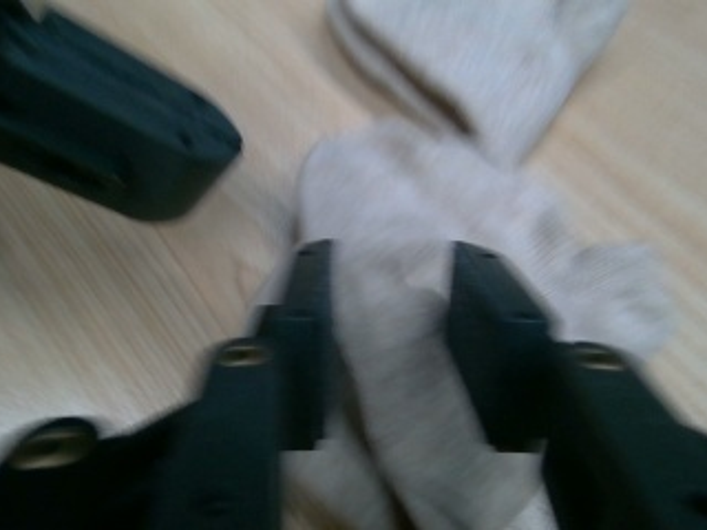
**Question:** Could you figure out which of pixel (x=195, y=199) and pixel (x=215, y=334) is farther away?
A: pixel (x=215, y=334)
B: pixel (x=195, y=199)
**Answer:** A: pixel (x=215, y=334)

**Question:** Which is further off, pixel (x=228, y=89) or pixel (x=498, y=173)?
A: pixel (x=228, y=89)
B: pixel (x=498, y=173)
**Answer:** A: pixel (x=228, y=89)

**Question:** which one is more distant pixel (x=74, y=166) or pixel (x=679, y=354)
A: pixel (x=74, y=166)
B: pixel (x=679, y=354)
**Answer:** B: pixel (x=679, y=354)

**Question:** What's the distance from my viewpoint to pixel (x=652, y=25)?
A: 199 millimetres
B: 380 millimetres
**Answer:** A: 199 millimetres

